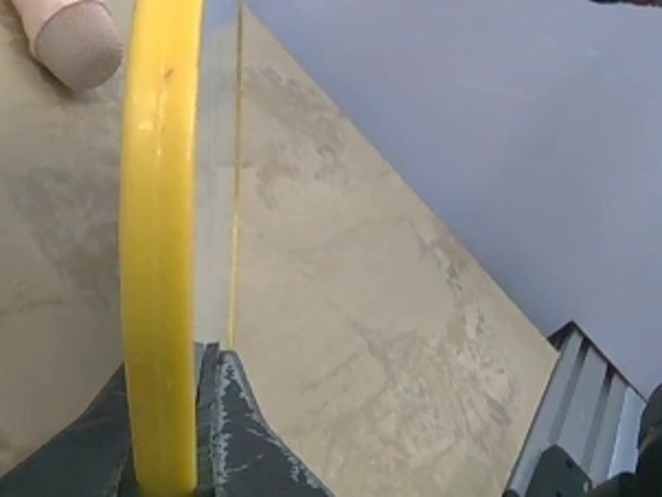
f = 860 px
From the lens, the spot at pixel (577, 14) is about 0.683 m away.
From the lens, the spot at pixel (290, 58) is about 0.730 m away.
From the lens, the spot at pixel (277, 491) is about 0.090 m away.
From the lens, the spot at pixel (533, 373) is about 0.664 m away.
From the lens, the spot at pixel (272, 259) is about 0.511 m away.
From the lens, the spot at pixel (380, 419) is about 0.483 m away.
